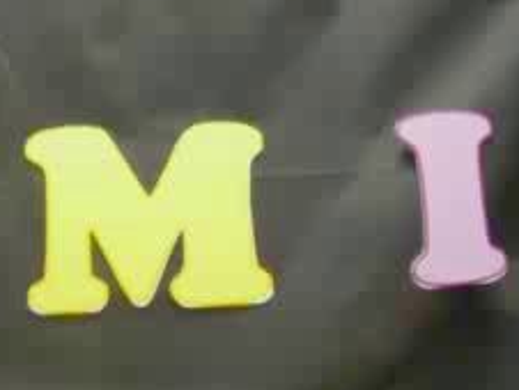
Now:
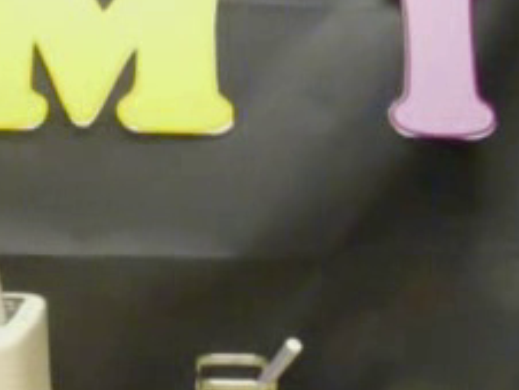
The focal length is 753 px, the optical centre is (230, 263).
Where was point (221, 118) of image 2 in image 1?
[263, 288]
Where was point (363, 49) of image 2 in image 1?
[385, 209]
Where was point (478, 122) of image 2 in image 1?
[491, 268]
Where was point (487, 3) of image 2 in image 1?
[495, 149]
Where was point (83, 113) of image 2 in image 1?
[141, 294]
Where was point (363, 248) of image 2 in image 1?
[397, 389]
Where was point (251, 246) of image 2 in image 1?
out of view
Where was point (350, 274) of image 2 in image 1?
out of view
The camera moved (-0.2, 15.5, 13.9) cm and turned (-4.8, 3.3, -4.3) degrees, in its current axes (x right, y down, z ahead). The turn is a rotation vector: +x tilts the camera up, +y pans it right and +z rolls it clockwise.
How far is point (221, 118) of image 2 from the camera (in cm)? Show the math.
Same point in image 1: (263, 288)
Lens distortion: too large to triangulate
Depth ≈ 90.6 cm
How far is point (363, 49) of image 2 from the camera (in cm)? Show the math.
Same point in image 1: (385, 209)
Lens distortion: too large to triangulate
Depth ≈ 93.1 cm
